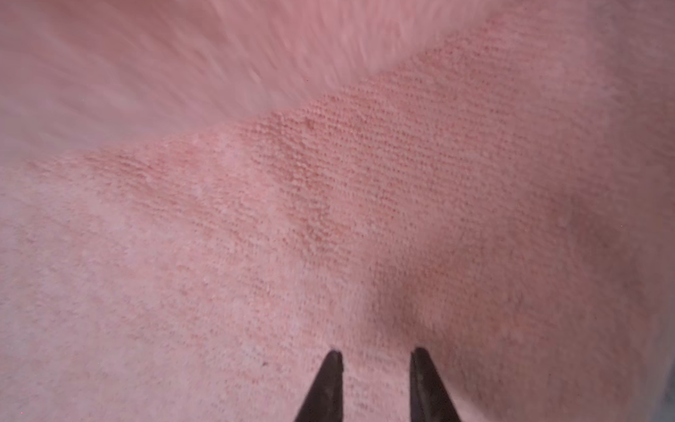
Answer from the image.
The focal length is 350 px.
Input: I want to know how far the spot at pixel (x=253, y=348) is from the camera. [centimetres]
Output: 13.7
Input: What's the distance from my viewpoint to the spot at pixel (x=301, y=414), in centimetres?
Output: 7.7
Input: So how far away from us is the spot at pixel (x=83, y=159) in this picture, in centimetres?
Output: 15.3
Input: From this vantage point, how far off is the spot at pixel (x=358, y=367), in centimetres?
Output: 12.4
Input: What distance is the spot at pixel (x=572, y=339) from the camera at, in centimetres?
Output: 9.8
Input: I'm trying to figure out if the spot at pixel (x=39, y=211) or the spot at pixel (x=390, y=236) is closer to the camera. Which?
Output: spot at pixel (x=390, y=236)
